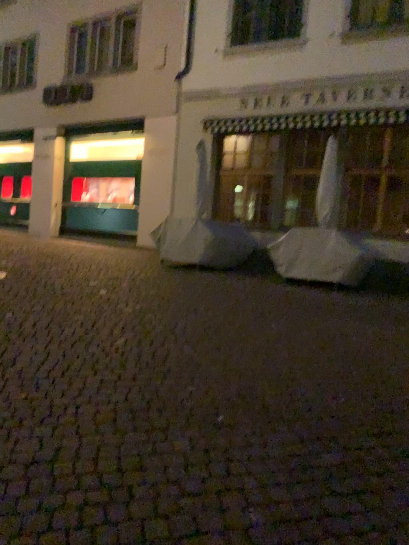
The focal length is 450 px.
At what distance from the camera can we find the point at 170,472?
84.6 inches

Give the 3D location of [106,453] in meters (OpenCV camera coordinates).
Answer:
(-0.48, 0.93, 2.25)

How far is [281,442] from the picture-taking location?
249 cm

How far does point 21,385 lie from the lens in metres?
2.91

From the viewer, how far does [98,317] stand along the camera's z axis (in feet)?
14.5

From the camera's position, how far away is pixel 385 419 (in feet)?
9.07

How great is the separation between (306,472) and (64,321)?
2.81 m

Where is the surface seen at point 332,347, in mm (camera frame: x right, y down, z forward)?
(1109, 694, 3912)

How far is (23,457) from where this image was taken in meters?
2.14

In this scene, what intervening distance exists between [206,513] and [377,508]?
727mm

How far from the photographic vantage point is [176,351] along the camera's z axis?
3.61m

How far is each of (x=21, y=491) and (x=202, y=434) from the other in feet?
3.21

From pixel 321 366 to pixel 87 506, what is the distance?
2.23m

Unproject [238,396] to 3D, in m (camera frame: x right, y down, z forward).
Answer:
(0.23, 0.86, 3.03)

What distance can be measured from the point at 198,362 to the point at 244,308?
1.29 m

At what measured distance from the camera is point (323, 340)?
4016mm

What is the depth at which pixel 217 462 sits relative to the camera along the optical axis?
2.26 metres
